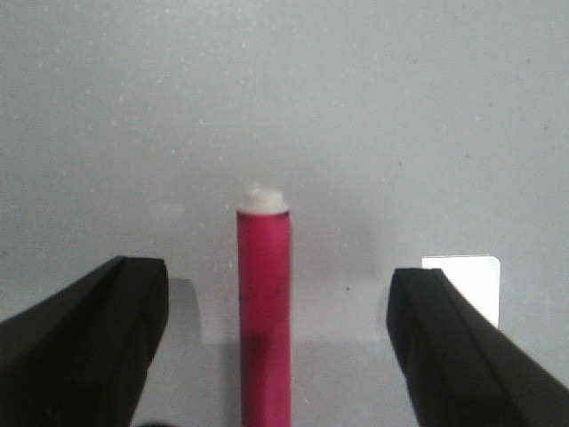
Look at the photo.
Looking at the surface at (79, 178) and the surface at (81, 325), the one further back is the surface at (79, 178).
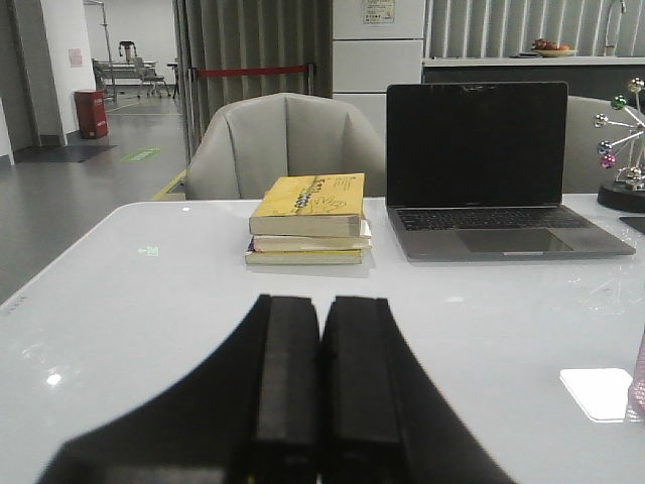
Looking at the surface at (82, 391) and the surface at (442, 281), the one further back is the surface at (442, 281).
